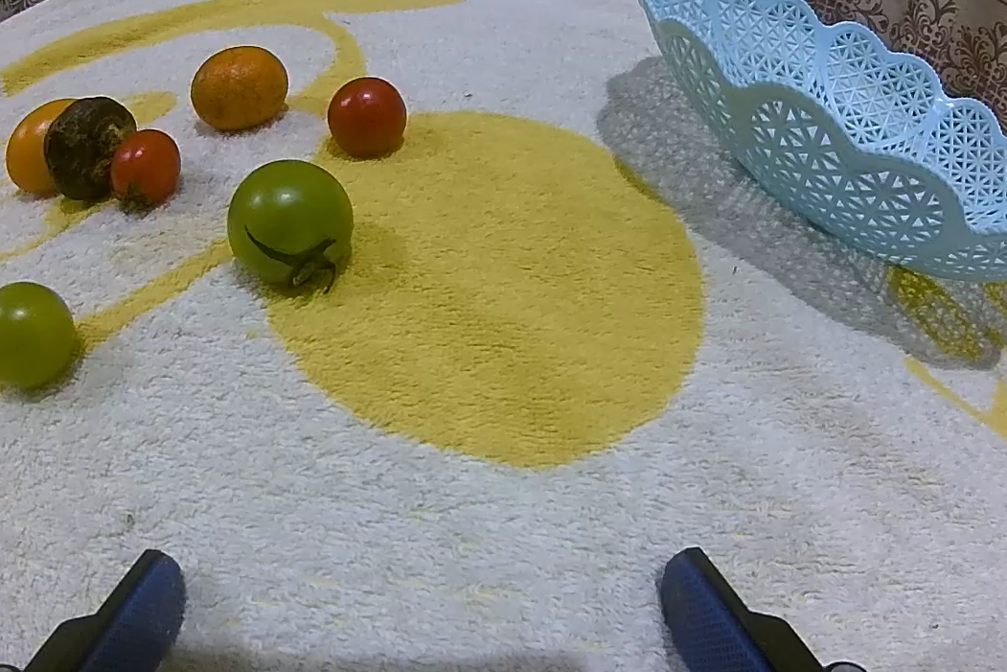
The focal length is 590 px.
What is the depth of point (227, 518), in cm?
11.9
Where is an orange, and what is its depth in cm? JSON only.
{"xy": [240, 86], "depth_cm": 20.0}
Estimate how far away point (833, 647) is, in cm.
9.1
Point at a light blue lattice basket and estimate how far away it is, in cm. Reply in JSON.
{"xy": [862, 177], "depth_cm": 11.2}
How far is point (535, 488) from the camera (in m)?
0.12
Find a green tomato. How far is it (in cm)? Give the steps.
Pixel: (287, 216)
Opposite edges: (227, 223), (353, 223)
Size in pixels = 353 - 227 = 126 px
True size: about 3.3 cm
Distance = focal length * true size / size in pixels = 590 * 3.3 / 126 = 15.5 cm
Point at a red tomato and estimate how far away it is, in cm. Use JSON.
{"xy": [367, 116], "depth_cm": 18.9}
